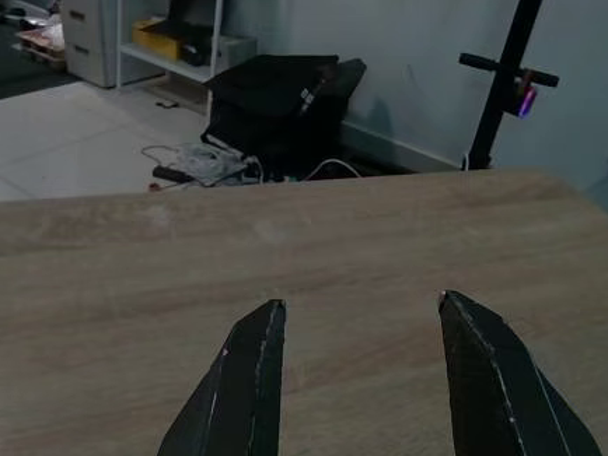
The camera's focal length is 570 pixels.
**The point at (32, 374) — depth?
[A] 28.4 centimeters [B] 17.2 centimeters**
A

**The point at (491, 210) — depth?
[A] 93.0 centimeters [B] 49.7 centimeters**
B

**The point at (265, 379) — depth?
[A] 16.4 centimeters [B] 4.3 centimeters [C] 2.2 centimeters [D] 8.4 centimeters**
D

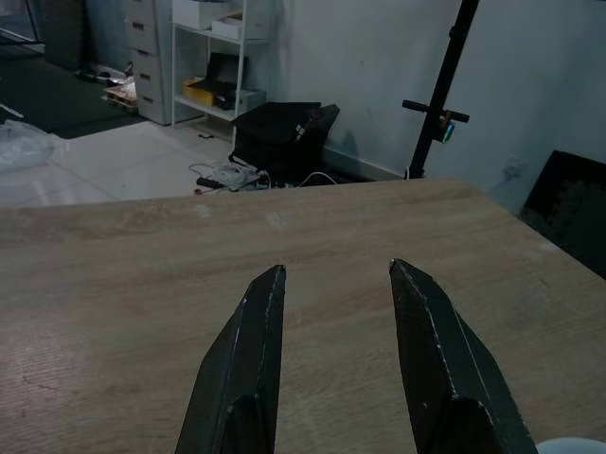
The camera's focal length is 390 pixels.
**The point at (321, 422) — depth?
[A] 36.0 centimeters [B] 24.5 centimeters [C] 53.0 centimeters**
B

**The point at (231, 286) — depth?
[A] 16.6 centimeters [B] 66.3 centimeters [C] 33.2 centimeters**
C

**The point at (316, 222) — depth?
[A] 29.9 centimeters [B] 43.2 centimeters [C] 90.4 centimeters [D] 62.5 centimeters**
B

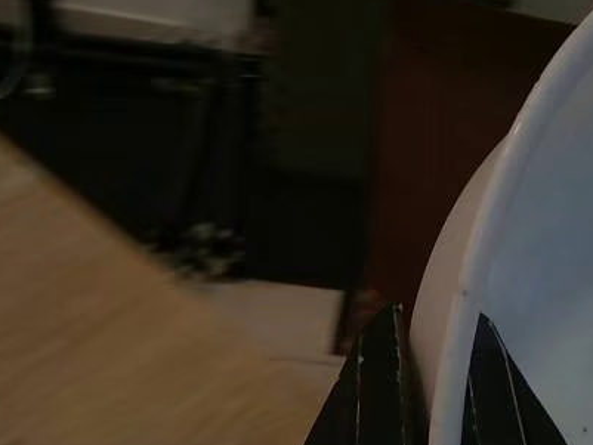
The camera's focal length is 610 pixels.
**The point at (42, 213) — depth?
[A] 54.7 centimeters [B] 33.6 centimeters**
B

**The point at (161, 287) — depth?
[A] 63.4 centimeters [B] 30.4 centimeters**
B

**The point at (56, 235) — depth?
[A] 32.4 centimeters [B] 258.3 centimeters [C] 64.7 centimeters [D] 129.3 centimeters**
A

